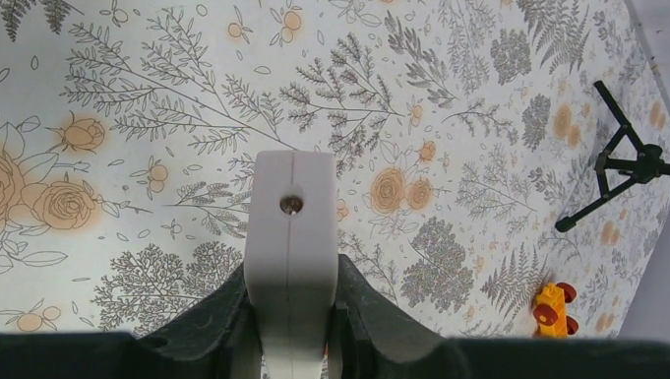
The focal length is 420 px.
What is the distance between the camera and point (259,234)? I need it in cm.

Around 9.3 cm.

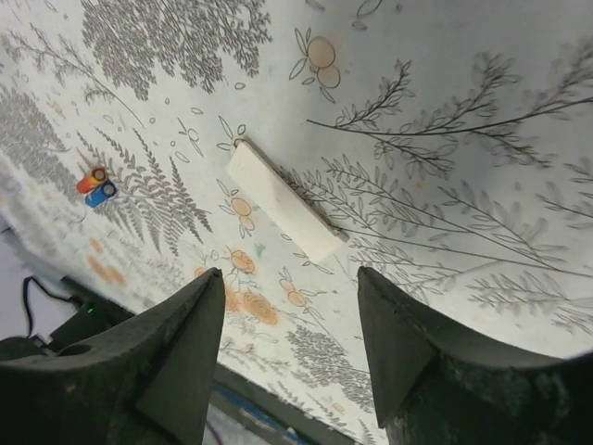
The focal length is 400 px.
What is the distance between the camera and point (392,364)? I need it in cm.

Around 9.9 cm.

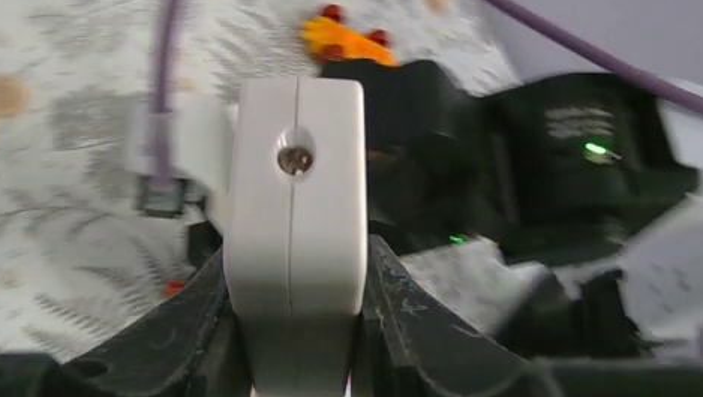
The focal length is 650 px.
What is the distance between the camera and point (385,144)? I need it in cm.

Around 24.7 cm.

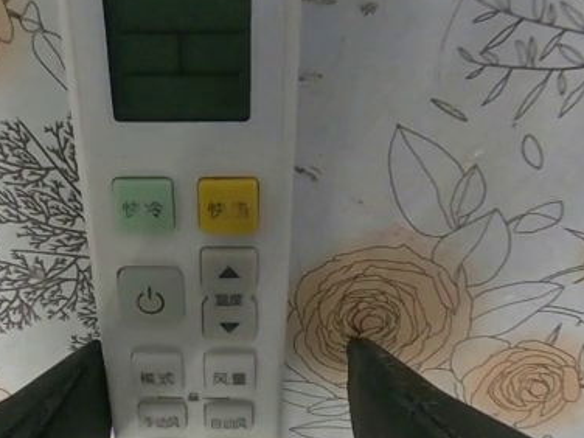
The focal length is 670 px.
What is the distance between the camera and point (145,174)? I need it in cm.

Around 10.6 cm.

